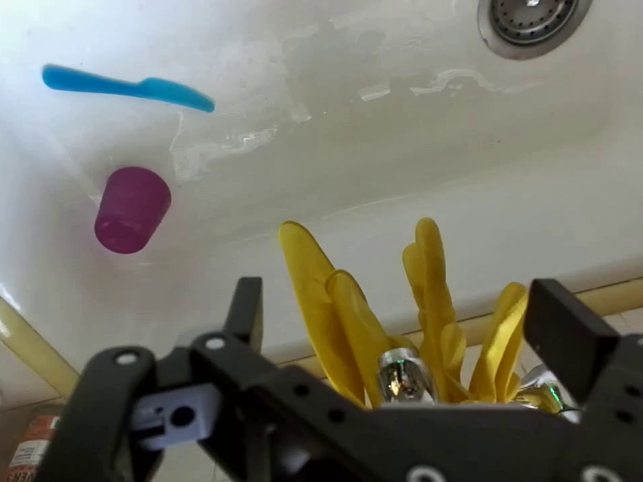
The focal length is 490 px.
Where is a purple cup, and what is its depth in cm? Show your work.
Location: (136, 196)
Opposite edges: (118, 252), (146, 169)
Apparent size = √((146 - 118)² + (252 - 169)²) = 88 px
Actual size ≈ 10.5 cm
Distance from the camera = focal length · actual size / apparent size = 490 · 10.5 / 88 = 58.5 cm
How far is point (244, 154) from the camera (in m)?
0.573
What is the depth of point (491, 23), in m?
0.498
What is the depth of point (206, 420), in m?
0.115
